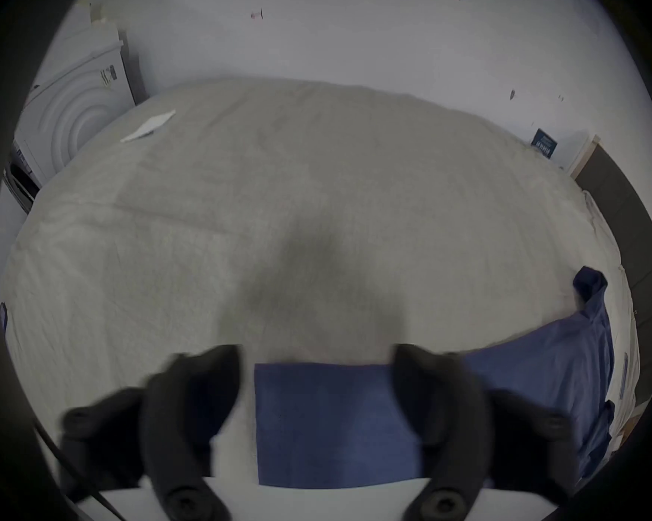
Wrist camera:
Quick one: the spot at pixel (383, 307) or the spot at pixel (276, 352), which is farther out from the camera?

The spot at pixel (383, 307) sits farther back.

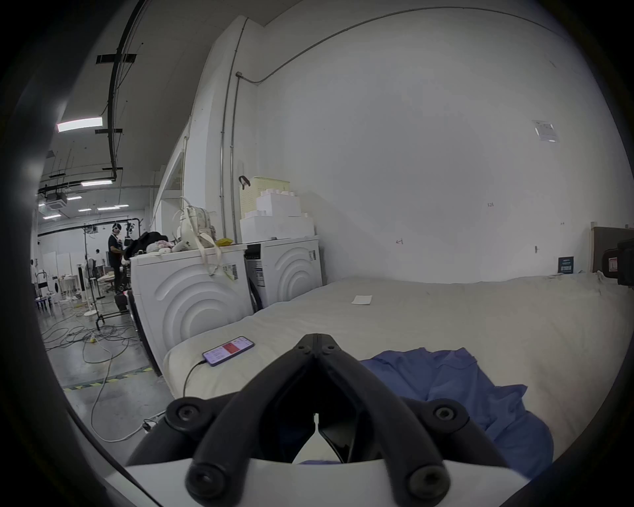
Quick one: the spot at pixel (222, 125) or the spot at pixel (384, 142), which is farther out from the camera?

The spot at pixel (222, 125) sits farther back.

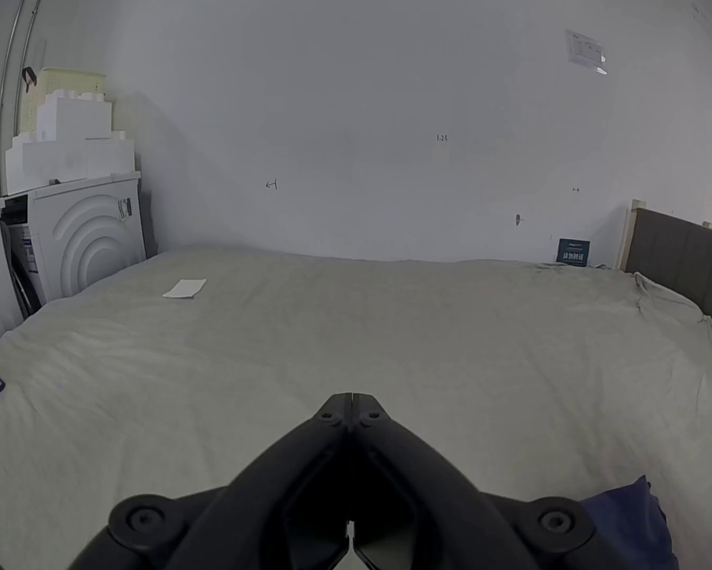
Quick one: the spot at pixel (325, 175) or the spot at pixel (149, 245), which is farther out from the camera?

The spot at pixel (149, 245) sits farther back.

